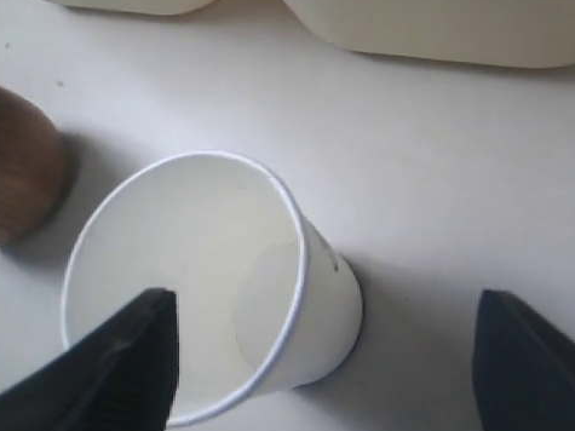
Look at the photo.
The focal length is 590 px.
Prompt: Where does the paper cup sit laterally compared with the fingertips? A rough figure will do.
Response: 4 cm to the left

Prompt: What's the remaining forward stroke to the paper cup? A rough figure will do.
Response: 9 cm

